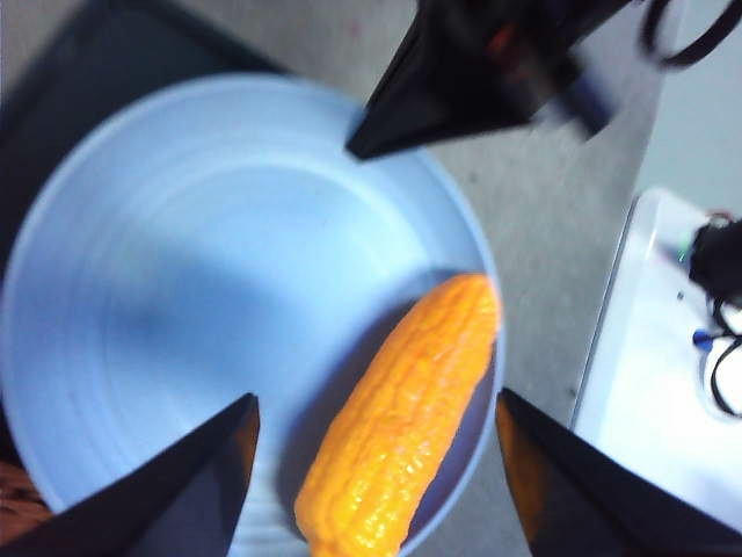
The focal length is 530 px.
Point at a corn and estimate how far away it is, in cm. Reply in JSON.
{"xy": [400, 419], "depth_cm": 21.8}
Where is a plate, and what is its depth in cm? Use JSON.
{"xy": [209, 290], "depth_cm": 24.2}
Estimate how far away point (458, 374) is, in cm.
23.1
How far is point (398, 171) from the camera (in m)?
0.28
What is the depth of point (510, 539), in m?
0.33
